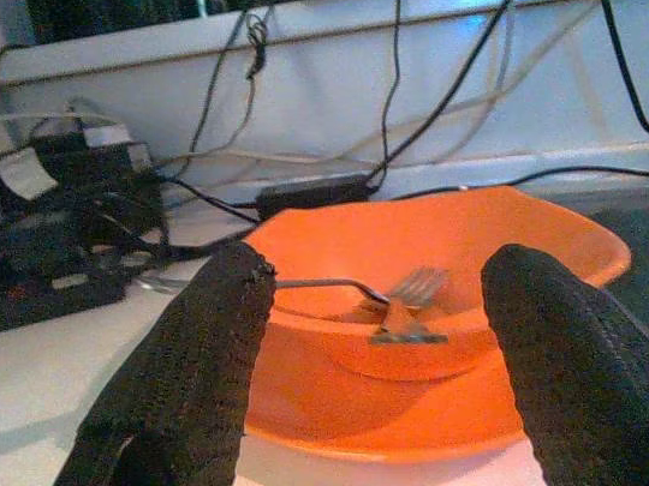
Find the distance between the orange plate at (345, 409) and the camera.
Estimated at 211 mm.
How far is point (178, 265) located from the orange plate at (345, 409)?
Somewhere around 297 mm.
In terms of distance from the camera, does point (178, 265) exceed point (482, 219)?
Yes
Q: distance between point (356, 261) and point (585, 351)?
~237 mm
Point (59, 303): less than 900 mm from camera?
Yes
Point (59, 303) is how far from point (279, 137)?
The distance is about 317 mm.
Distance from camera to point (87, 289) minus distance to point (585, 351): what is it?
by 322 mm
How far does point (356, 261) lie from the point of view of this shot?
303 mm from the camera.
